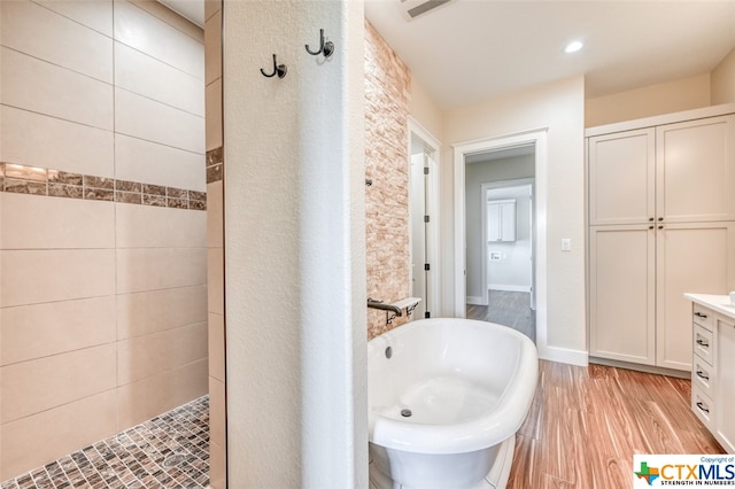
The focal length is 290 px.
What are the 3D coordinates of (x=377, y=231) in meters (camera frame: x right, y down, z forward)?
(0.07, -0.10, 2.12)

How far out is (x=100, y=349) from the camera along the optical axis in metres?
1.66

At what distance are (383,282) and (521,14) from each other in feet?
6.87

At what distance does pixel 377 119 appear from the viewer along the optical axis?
212cm

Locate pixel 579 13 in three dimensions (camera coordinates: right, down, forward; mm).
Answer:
(1442, -1575, 1982)

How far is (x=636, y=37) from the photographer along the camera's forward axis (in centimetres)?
220

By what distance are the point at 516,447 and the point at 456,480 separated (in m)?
0.85

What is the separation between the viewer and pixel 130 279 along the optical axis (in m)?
1.80

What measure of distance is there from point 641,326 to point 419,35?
3.10 meters

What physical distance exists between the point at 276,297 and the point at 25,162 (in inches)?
63.9

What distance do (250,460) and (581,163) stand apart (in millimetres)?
3303

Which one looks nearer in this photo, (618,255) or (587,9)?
(587,9)

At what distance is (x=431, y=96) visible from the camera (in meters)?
3.09

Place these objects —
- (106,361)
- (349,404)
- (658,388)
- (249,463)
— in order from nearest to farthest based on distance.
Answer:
(349,404), (249,463), (106,361), (658,388)

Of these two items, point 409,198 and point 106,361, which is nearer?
point 106,361

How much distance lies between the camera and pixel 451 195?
11.1 ft

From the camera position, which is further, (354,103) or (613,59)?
(613,59)

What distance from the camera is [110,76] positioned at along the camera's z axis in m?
1.72

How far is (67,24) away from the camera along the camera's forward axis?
1.56m

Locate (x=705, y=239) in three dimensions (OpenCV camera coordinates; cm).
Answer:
(275, -4, 237)

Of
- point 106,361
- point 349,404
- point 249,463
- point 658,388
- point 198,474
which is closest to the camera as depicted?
point 349,404

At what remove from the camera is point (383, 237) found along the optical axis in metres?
2.19

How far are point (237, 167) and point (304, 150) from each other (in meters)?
0.31
